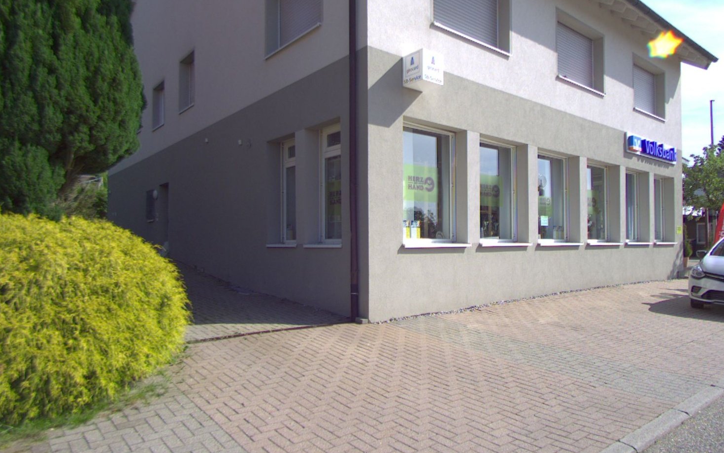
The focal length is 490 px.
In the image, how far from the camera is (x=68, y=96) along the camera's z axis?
17.4 ft

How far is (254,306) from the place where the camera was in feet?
26.9

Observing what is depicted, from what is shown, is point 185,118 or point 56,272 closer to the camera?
point 56,272

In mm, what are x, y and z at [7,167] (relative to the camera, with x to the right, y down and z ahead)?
(-3543, -568, 5042)

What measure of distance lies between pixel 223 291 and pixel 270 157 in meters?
2.73

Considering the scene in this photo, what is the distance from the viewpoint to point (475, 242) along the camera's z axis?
8.65 m

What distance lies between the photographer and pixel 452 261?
8250mm

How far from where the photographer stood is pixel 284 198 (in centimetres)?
987

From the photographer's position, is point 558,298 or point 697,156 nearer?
point 558,298

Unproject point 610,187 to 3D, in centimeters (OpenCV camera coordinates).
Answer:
(706, -106, 1361)

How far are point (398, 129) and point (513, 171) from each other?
3528mm

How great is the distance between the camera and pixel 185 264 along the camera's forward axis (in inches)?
512

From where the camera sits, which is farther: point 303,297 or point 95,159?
point 303,297

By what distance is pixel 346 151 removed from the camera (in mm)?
7618

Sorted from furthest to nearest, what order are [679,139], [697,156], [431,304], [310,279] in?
[697,156], [679,139], [310,279], [431,304]

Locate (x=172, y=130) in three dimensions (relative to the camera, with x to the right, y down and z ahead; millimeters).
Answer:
(-5429, -2634, 14277)

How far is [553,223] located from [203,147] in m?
8.70

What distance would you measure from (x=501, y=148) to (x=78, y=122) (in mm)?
7648

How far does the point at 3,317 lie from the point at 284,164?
6.70 meters

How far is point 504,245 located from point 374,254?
320 cm

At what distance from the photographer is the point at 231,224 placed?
36.2ft

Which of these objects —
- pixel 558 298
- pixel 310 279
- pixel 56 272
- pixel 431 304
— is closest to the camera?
pixel 56 272

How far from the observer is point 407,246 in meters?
7.60
